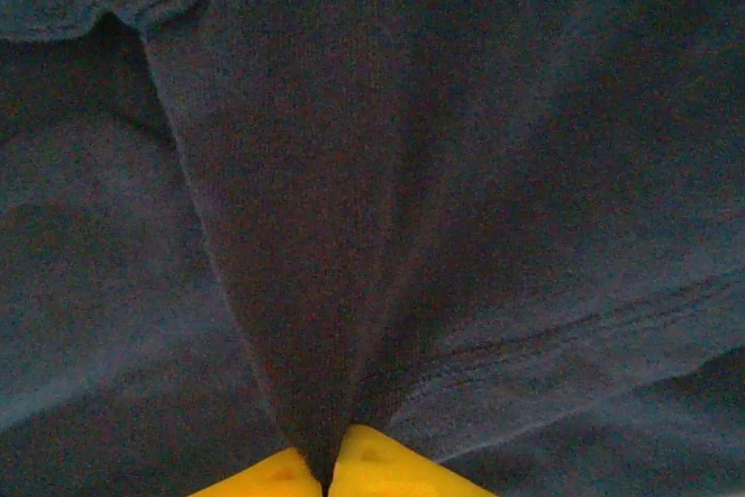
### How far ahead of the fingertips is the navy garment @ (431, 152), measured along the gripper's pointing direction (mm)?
The navy garment @ (431, 152): 40 millimetres.

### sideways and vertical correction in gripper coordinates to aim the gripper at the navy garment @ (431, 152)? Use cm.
It's 2.2 centimetres to the right and 4.7 centimetres up in the gripper's frame.

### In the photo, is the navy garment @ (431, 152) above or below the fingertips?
In the photo, the navy garment @ (431, 152) is above the fingertips.

